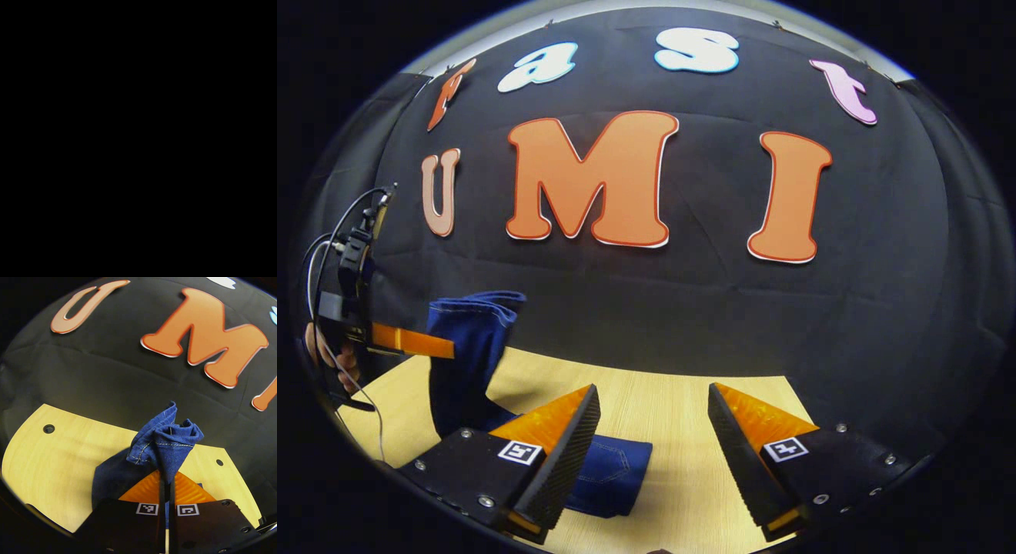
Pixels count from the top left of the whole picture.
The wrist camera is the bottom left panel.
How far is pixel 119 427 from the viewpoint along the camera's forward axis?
0.558m

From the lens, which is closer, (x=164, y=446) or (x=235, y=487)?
(x=164, y=446)

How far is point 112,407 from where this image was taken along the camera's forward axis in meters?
0.475

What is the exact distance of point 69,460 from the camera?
1.207ft

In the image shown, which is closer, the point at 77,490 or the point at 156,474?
the point at 156,474

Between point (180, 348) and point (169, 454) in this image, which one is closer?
point (169, 454)

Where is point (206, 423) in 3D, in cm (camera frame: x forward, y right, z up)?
(49.4, 30.5, -4.2)

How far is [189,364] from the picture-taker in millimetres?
321

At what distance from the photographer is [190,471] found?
451 millimetres

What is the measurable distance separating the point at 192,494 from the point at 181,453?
1.96 inches

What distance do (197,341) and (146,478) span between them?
1.247 ft

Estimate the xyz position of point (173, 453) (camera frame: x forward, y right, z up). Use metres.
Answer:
(0.113, 0.033, -0.044)

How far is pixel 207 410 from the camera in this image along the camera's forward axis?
0.442m

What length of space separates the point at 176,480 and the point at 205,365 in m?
0.366

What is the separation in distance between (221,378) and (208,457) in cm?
49.5

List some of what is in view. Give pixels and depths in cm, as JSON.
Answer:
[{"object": "jeans", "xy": [164, 446], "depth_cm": 11.8}]

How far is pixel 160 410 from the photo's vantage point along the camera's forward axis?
0.467 m

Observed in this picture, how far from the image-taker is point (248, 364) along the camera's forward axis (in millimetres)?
266
